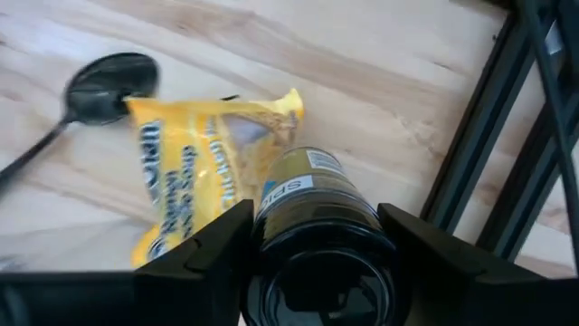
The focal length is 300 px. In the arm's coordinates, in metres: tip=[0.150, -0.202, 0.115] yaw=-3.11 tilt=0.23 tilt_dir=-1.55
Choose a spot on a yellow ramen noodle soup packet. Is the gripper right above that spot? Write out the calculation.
Yellow ramen noodle soup packet: pixel (212, 143)
Spot straight below the gripper: (318, 213)
Error right in the picture ≈ -0.059 m
Error up in the picture ≈ 0.021 m
Picture right, in the arm's axes = (cos(yaw), sin(yaw)) = (cos(-3.11), sin(-3.11)) = (-1.000, -0.032)
Picture up, in the arm's axes = (-sin(yaw), cos(yaw)) = (0.032, -1.000)
Move = error right × picture right + error up × picture up = -0.059 × (-1.000, -0.032) + 0.021 × (0.032, -1.000) = (0.060, -0.019) m
Goal = tip + move = (0.150, -0.202) + (0.060, -0.019) = (0.210, -0.221) m
Distance to move = √(0.060² + (-0.019)²) = 0.063 m
Lined up (within 0.02 m)? 0.063 ≥ 0.02, so no
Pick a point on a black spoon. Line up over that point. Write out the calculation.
Black spoon: pixel (121, 76)
Spot straight below the gripper: (318, 213)
Error right in the picture ≈ -0.133 m
Error up in the picture ≈ 0.067 m
Picture right, in the arm's axes = (cos(yaw), sin(yaw)) = (cos(-3.11), sin(-3.11)) = (-1.000, -0.032)
Picture up, in the arm's axes = (-sin(yaw), cos(yaw)) = (0.032, -1.000)
Move = error right × picture right + error up × picture up = -0.133 × (-1.000, -0.032) + 0.067 × (0.032, -1.000) = (0.135, -0.063) m
Goal = tip + move = (0.150, -0.202) + (0.135, -0.063) = (0.285, -0.265) m
Distance to move = √(0.135² + (-0.063)²) = 0.149 m
Lined up before moving (within 0.02 m)? 0.149 ≥ 0.02, so no
